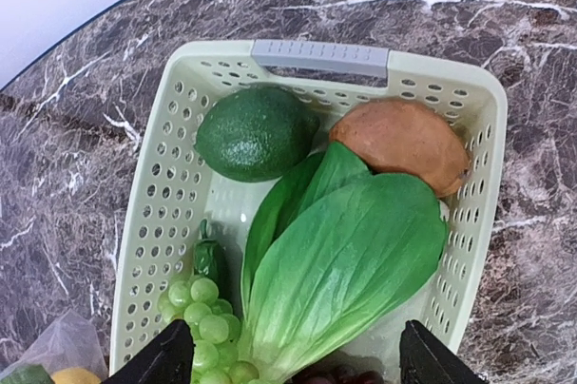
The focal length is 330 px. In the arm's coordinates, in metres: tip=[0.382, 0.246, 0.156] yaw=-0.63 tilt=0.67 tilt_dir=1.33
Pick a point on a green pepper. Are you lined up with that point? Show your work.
Green pepper: pixel (210, 254)
Going straight down, the gripper lands at: (337, 295)
Offset right in the image ≈ -0.103 m
Offset up in the image ≈ 0.017 m
Image right, in the arm's axes = (cos(yaw), sin(yaw)) = (cos(-0.63), sin(-0.63)) = (0.808, -0.589)
Image up, in the arm's axes = (-sin(yaw), cos(yaw)) = (0.589, 0.808)
Move = offset right · image right + offset up · image up = -0.103 · (0.808, -0.589) + 0.017 · (0.589, 0.808) = (-0.073, 0.074) m
Target = tip + move = (0.382, 0.246) + (-0.073, 0.074) = (0.309, 0.320) m
Distance to move = √((-0.073)² + 0.074²) = 0.104 m
Lined up (within 0.02 m)? 0.104 ≥ 0.02, so no
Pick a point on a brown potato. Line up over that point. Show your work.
Brown potato: pixel (394, 133)
Going straight down, the gripper lands at: (337, 295)
Offset right in the image ≈ 0.033 m
Offset up in the image ≈ 0.087 m
Image right, in the arm's axes = (cos(yaw), sin(yaw)) = (cos(-0.63), sin(-0.63)) = (0.808, -0.589)
Image up, in the arm's axes = (-sin(yaw), cos(yaw)) = (0.589, 0.808)
Move = offset right · image right + offset up · image up = 0.033 · (0.808, -0.589) + 0.087 · (0.589, 0.808) = (0.078, 0.051) m
Target = tip + move = (0.382, 0.246) + (0.078, 0.051) = (0.460, 0.297) m
Distance to move = √(0.078² + 0.051²) = 0.093 m
Already lined up (within 0.02 m)? 0.093 ≥ 0.02, so no
